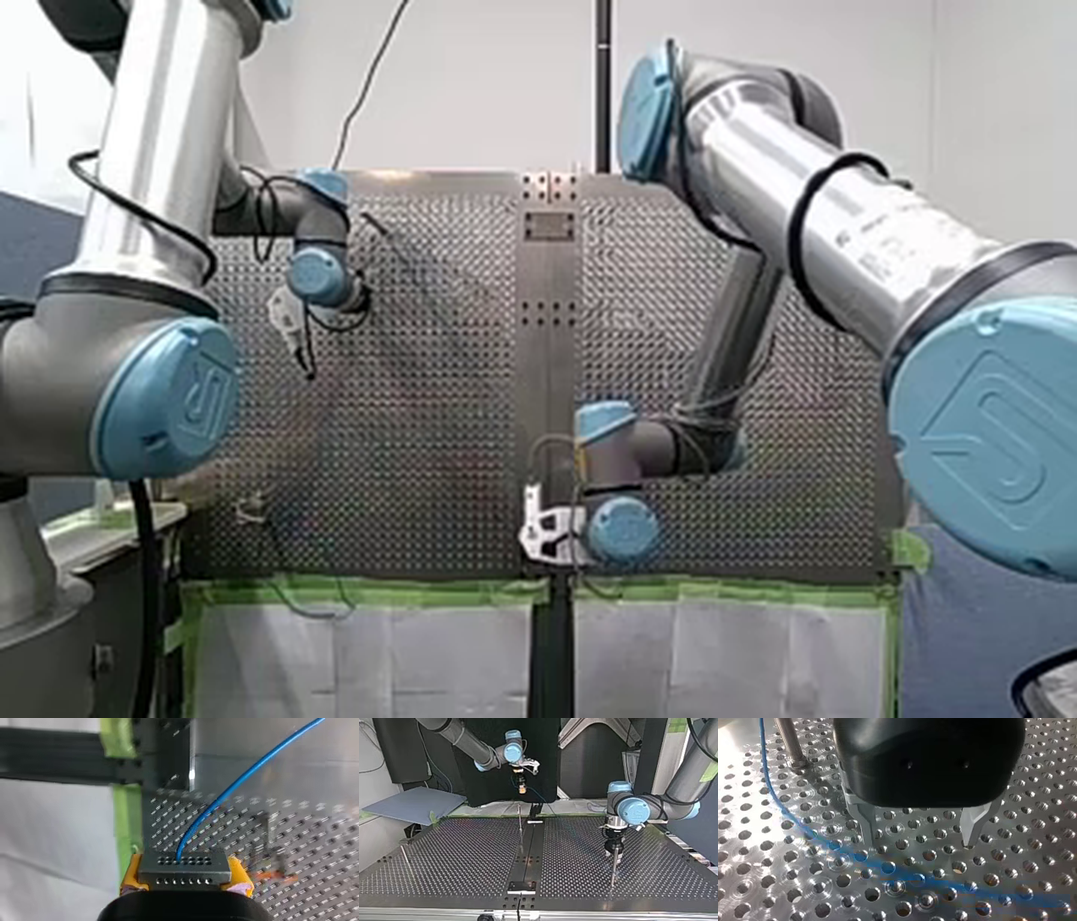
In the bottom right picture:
The distance between the lens and the spot at pixel (767,784) is 211 mm.
Given the spot at pixel (790,761) and the spot at pixel (977,875), the farther one from the lens is the spot at pixel (790,761).
The front-to-back separation from the spot at pixel (986,911) back to the spot at pixel (784,827) is 37 mm.
Out of the spot at pixel (763,850) and the spot at pixel (720,741), the one further from the camera is the spot at pixel (720,741).
The distance separating the spot at pixel (784,827) and the spot at pixel (790,761) is roughly 70 mm.
